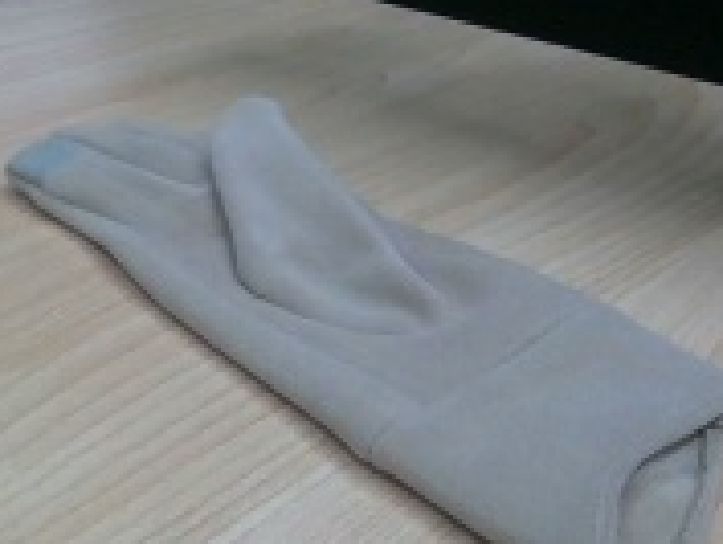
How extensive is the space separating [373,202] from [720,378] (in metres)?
0.13

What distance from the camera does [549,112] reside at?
15.70 inches

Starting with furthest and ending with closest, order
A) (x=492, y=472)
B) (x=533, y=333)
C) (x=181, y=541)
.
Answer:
(x=533, y=333) > (x=492, y=472) > (x=181, y=541)

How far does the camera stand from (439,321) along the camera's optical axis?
24.8cm

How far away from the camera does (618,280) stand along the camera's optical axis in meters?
0.28

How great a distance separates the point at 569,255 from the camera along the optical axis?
0.28 m

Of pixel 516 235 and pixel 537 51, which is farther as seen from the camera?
pixel 537 51

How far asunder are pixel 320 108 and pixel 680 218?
155 millimetres

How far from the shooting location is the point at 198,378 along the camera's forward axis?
217 mm

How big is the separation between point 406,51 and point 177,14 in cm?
14.2

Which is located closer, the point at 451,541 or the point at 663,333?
the point at 451,541

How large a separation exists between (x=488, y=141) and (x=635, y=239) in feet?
0.28

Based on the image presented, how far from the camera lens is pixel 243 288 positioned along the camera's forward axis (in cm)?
25.3

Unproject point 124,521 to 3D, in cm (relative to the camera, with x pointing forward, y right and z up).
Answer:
(17.3, -4.8, -5.1)

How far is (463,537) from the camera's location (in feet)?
0.59

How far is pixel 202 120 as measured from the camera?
37.1 centimetres

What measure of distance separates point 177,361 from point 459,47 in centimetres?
30.8

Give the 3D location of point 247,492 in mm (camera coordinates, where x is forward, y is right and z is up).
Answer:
(183, -24, -47)

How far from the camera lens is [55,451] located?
0.19 meters

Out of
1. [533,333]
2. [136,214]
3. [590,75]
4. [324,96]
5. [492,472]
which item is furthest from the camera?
[590,75]

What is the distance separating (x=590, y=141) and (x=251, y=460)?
0.23 metres

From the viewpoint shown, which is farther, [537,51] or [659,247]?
[537,51]

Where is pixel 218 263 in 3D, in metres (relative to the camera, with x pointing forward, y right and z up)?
(0.264, -0.043, 0.002)
